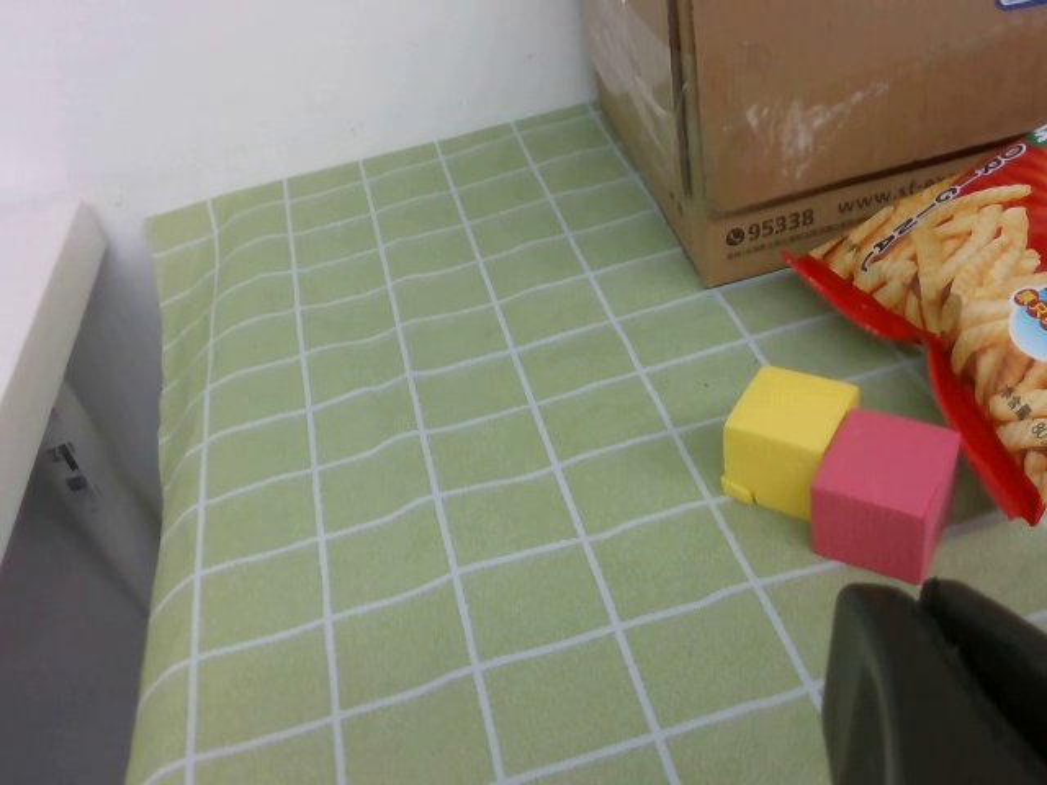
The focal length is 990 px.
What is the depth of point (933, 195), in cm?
37.8
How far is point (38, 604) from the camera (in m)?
0.78
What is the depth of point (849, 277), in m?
0.39
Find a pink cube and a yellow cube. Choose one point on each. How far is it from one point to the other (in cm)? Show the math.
Pink cube: pixel (880, 491), depth ≈ 30.4 cm
Yellow cube: pixel (782, 424), depth ≈ 33.3 cm
Offset in the image plane ≈ 3.0 cm
Depth offset = 33.3 - 30.4 = 2.9 cm
Total distance = √(offset in the image plane² + depth offset²) = √(3.0² + 2.9²) = 4.2 cm
